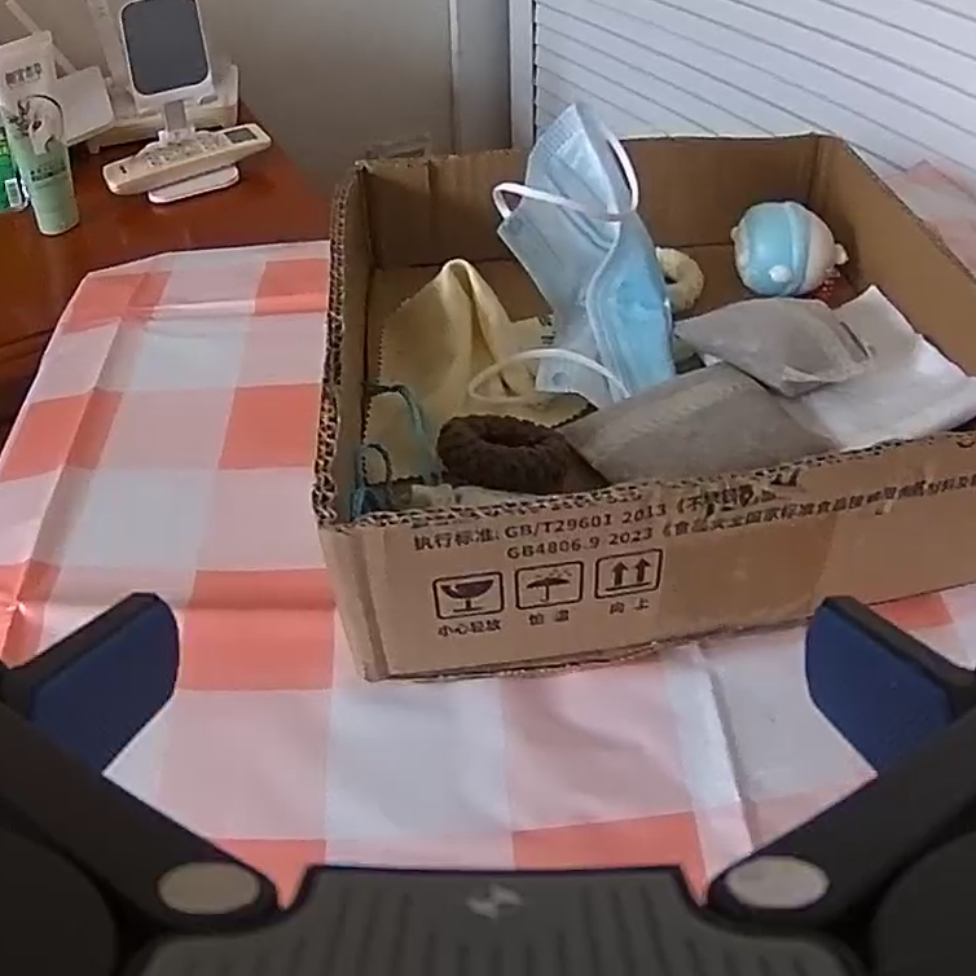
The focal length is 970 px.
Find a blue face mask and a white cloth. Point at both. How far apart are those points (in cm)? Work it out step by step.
Blue face mask: at (571, 227), depth ≈ 38.7 cm
White cloth: at (909, 390), depth ≈ 36.0 cm
Gap in the image plane ≈ 15.0 cm
Depth gap = 38.7 - 36.0 = 2.7 cm
Distance = √(gap in the image plane² + depth gap²) = √(15.0² + 2.7²) = 15.2 cm
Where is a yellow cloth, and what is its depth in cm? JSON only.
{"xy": [449, 332], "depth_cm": 39.0}
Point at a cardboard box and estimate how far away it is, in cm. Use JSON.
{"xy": [636, 566], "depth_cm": 28.4}
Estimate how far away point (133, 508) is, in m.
0.376
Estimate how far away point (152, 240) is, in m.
0.673
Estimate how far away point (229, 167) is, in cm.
74.8
